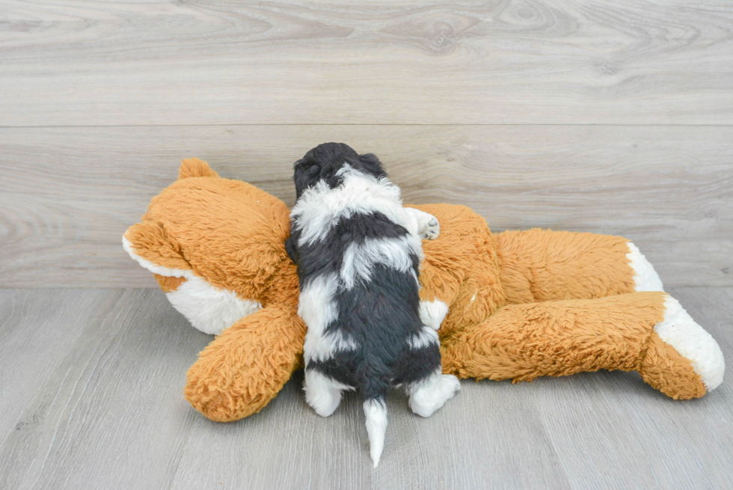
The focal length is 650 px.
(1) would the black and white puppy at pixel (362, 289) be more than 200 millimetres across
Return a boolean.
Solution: false
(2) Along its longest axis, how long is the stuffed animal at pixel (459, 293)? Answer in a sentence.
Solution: The actual length of the stuffed animal at pixel (459, 293) is close to 549 millimetres.
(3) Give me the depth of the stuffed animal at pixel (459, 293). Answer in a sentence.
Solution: The camera sees the stuffed animal at pixel (459, 293) at a depth of 611 millimetres.
